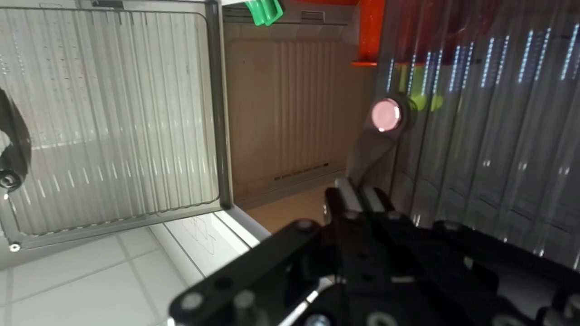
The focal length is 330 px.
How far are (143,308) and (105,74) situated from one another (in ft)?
5.921

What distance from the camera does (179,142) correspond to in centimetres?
32.4

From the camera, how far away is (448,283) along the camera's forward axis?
8.7 centimetres

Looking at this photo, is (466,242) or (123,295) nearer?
(466,242)

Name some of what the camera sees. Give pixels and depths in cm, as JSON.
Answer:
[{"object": "red container", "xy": [371, 31], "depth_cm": 23.4}]

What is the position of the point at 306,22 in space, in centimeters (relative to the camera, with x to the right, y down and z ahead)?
(1.9, -16.5, 39.1)

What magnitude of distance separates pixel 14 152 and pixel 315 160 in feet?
1.089

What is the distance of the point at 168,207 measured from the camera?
13.37 inches

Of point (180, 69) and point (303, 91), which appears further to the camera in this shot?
point (303, 91)

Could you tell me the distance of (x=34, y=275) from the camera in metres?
1.965

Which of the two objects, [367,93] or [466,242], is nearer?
[466,242]

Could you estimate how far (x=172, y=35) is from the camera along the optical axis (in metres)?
0.291

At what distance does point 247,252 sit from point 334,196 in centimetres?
6.5

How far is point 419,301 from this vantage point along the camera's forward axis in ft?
0.285

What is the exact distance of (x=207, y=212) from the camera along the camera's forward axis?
13.86 inches

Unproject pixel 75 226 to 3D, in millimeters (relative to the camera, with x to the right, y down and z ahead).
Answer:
(-197, 58, 306)

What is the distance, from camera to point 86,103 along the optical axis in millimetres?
282

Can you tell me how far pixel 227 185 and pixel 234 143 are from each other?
0.197 feet
